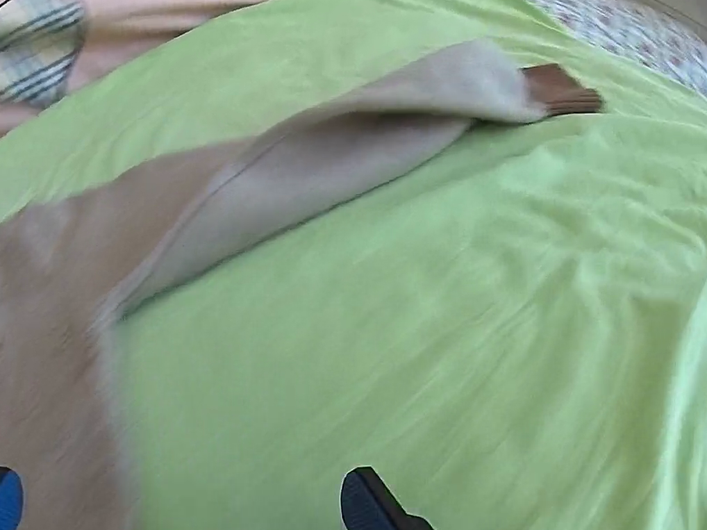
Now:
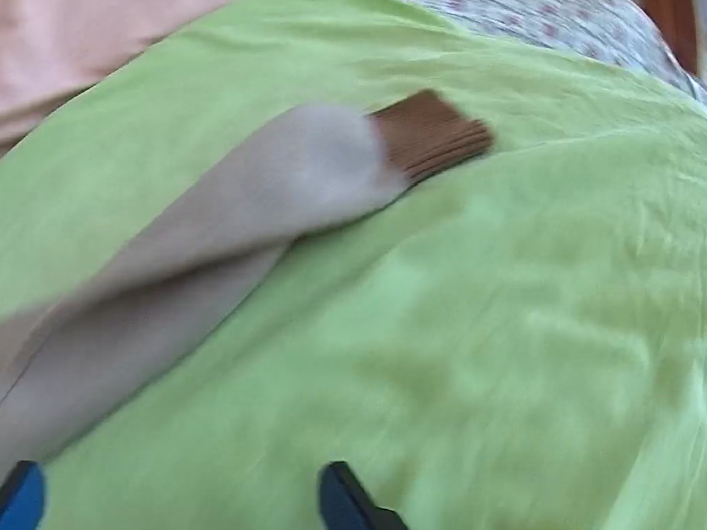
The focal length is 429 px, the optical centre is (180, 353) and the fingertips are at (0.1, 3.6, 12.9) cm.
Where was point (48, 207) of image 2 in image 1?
[224, 83]
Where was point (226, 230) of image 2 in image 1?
[440, 94]
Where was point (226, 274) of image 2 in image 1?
[429, 130]
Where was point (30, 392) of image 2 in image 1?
[256, 181]
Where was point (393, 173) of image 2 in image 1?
[537, 103]
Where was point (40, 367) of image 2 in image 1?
[268, 162]
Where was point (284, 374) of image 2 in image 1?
[475, 199]
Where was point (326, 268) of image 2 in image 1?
[493, 148]
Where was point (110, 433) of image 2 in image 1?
[307, 234]
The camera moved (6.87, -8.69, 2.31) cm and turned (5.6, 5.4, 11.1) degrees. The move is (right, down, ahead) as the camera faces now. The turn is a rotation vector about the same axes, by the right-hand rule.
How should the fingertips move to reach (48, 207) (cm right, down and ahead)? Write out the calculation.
Match in image 1: (224, 83)
Lens distortion: too large to triangulate
Depth ~ 30.8 cm
Right of the camera ~ -10.2 cm
Down from the camera ~ -11.3 cm
From the fingertips = (right, down, depth) - fingertips = (-10.2, -11.3, 30.8) - (0.1, 3.6, 12.9) = (-10.3, -14.9, 17.9) cm
Between the fingers? no
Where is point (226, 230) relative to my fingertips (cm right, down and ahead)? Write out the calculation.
Match in image 1: (440, 94)
Lens distortion: too large to triangulate
Depth ~ 15.9 cm
Right of the camera = (x - centre x) * depth / focal length = (226 - 180) * 15.9 / 429 = 1.7 cm
Down from the camera = (y - centre y) * depth / focal length = (230 - 353) * 15.9 / 429 = -4.6 cm
From the fingertips = (right, down, depth) - fingertips = (1.7, -4.6, 15.9) - (0.1, 3.6, 12.9) = (1.6, -8.2, 3.0) cm
Between the fingers? no
